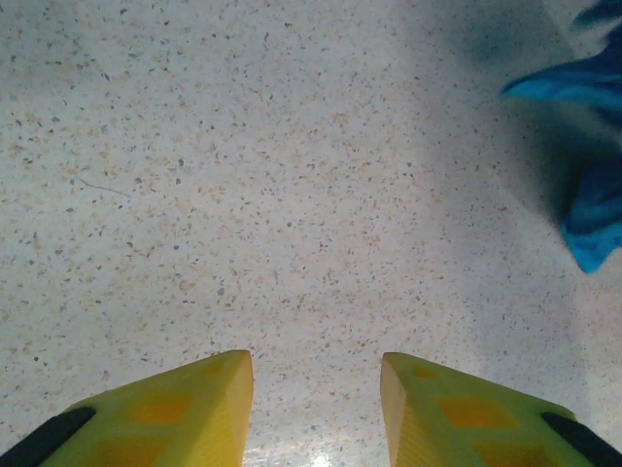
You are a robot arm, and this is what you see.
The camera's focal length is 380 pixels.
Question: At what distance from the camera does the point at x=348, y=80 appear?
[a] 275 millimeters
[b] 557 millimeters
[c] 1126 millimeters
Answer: a

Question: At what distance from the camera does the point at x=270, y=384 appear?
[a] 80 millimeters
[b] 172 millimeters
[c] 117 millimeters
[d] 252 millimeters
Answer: d

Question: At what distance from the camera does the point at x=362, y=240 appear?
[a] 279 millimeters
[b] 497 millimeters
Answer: a

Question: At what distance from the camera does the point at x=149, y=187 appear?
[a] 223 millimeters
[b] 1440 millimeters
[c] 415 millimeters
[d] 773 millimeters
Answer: a

